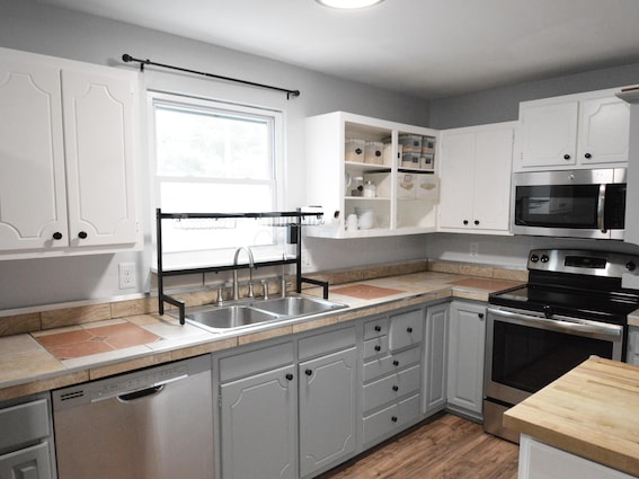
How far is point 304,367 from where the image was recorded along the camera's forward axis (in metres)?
2.35

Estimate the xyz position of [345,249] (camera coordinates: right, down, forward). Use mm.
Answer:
(195, 76, 3408)

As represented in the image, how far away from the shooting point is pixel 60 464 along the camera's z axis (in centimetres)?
161

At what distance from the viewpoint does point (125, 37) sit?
229 cm

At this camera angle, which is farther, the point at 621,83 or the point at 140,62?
the point at 621,83

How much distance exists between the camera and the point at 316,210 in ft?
9.82

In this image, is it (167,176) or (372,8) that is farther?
(167,176)

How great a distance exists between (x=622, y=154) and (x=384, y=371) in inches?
76.2

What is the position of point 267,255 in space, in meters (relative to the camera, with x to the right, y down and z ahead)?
(-0.34, 0.10, 2.95)

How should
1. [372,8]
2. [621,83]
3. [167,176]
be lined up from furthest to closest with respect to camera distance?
[621,83] > [167,176] > [372,8]

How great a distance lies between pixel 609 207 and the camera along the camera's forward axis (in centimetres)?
273

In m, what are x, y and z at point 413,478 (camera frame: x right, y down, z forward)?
(0.52, 1.33, 2.52)

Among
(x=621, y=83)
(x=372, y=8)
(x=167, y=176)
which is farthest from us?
(x=621, y=83)

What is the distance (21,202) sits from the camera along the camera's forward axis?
1761 mm

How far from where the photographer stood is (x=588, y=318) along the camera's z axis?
2526mm

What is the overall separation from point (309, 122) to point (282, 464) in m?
2.07

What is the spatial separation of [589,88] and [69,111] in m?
3.19

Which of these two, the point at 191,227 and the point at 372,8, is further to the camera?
the point at 191,227

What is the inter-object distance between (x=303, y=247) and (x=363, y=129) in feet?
3.01

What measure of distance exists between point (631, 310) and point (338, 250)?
6.02 ft

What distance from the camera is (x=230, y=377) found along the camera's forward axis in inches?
81.2

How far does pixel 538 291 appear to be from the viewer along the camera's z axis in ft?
10.3

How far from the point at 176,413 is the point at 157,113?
5.12 feet
